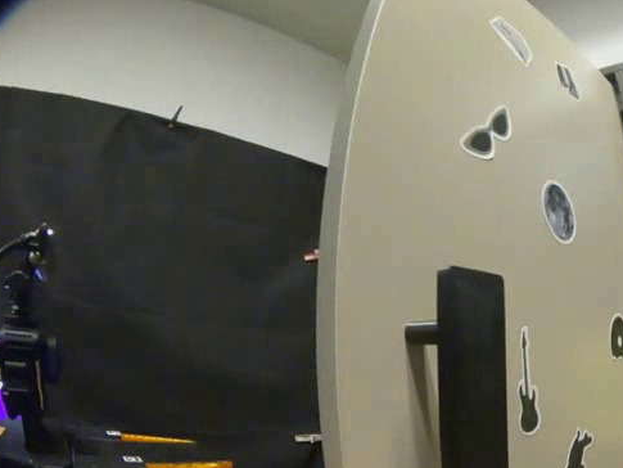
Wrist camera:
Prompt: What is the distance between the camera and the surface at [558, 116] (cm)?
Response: The surface at [558, 116] has a depth from the camera of 25.8 centimetres.

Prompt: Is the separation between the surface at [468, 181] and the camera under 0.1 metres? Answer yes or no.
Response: no

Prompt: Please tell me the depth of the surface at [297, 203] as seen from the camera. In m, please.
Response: The z-distance from the camera to the surface at [297, 203] is 1.600 metres.

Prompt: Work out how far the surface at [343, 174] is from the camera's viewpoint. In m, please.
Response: The depth of the surface at [343, 174] is 0.148 metres.

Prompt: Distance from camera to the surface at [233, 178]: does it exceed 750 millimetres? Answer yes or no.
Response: yes

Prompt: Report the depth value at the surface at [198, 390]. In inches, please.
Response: The surface at [198, 390] appears at a camera distance of 52.3 inches.

